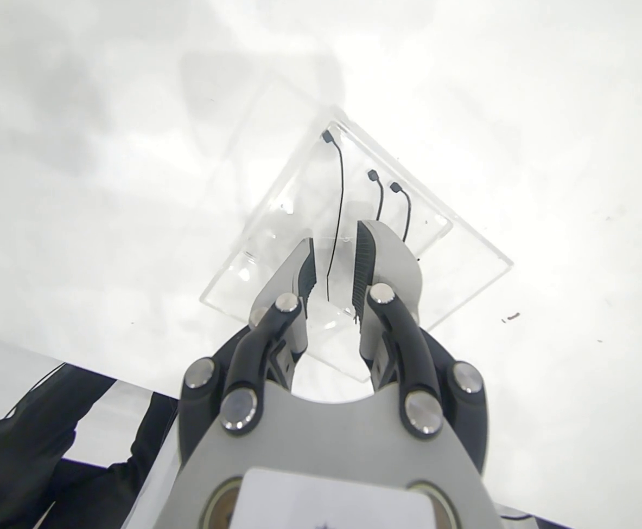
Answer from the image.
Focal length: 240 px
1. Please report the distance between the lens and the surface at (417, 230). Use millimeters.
128 mm
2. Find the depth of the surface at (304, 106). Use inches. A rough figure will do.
4 in
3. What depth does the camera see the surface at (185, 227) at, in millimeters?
132 mm
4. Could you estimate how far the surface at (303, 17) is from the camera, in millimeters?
83 mm
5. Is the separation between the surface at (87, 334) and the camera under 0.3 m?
Yes
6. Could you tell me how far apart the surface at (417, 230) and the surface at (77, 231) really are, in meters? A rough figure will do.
0.18 m
